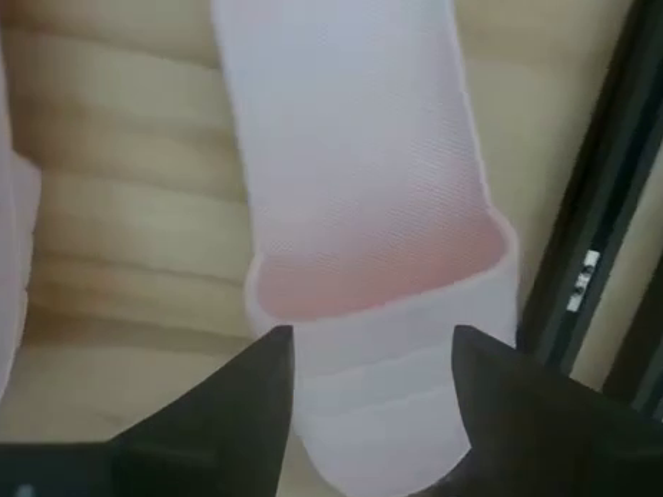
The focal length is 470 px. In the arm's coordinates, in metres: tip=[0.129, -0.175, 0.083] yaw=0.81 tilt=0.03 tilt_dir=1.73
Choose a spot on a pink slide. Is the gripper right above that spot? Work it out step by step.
Pink slide: pixel (361, 186)
Spot straight below the gripper: (358, 242)
Error right in the image ≈ 0.001 m
Error up in the image ≈ 0.022 m
Image right, in the arm's axes = (cos(yaw), sin(yaw)) = (cos(0.81), sin(0.81)) = (0.689, 0.724)
Image up, in the arm's axes = (-sin(yaw), cos(yaw)) = (-0.724, 0.689)
Move = error right * image right + error up * image up = 0.001 * (0.689, 0.724) + 0.022 * (-0.724, 0.689) = (-0.015, 0.016) m
Goal = tip + move = (0.129, -0.175) + (-0.015, 0.016) = (0.114, -0.159) m
Distance to move = sqrt((-0.015)^2 + 0.016^2) = 0.022 m
Lined up (within 0.02 m)? 0.022 >= 0.02, so no
